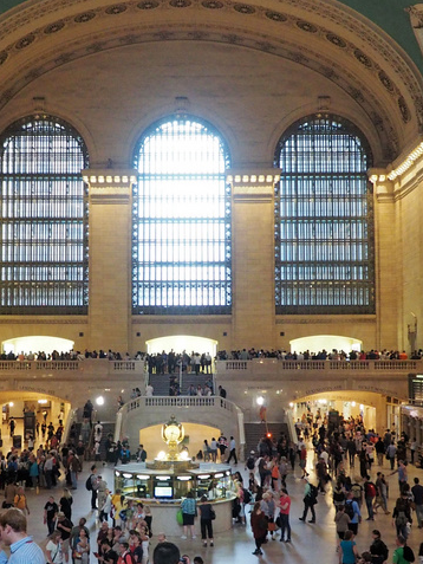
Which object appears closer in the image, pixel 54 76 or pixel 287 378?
pixel 287 378

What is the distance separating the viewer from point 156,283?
37790 millimetres

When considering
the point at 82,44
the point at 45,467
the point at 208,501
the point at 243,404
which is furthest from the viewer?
the point at 82,44

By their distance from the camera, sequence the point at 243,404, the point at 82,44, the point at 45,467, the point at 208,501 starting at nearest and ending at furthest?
the point at 208,501, the point at 45,467, the point at 243,404, the point at 82,44

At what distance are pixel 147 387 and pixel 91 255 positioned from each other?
9.69 m

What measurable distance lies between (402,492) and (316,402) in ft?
82.9

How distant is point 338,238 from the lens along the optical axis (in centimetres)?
3817

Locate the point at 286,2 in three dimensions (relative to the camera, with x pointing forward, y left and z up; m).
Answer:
(33.41, -2.96, 11.02)

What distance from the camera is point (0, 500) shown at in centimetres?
1885

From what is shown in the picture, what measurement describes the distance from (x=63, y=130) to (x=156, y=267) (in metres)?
7.55

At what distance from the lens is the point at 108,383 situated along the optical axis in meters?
29.7

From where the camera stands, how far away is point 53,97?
1471 inches

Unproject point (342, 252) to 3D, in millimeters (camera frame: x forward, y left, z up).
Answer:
(38087, -5938, 1324)

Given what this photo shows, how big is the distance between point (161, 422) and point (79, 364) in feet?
16.3

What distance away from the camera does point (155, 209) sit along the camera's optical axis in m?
37.9

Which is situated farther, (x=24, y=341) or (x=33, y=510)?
(x=24, y=341)

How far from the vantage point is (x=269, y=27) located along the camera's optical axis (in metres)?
35.8

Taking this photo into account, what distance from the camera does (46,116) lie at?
37678 mm

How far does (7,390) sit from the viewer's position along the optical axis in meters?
30.3

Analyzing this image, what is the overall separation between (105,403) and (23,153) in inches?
558

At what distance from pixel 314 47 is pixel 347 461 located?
18.9 metres

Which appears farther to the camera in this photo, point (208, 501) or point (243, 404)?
point (243, 404)

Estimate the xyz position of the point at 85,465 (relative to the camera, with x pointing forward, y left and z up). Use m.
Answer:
(24.69, 3.79, -5.51)
